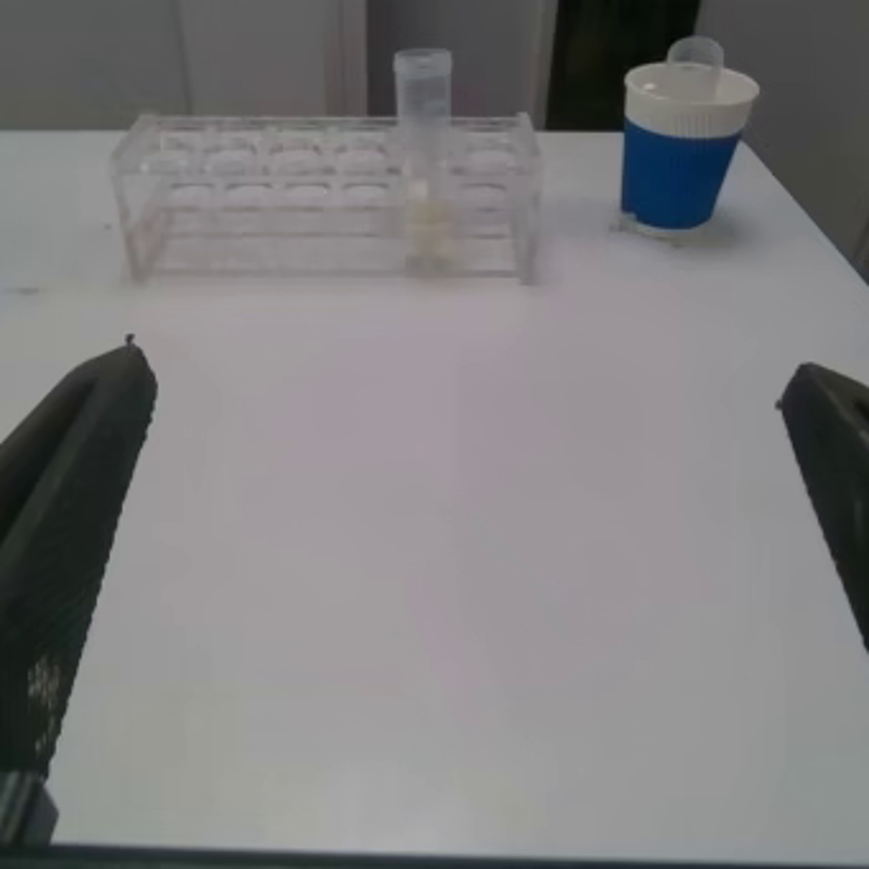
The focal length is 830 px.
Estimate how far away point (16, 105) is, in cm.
138.8
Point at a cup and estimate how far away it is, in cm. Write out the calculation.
Location: (691, 100)
Endpoints: (687, 229), (693, 40)
Span in pixels = sqrt((693 - 687)**2 + (229 - 40)**2) = 189 px
True span ~ 11.3 cm
Distance = focal length * true span / span in pixels = 830 * 11.3 / 189 = 49.6 cm
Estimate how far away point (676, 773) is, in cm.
25.8
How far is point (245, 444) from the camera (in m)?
0.377
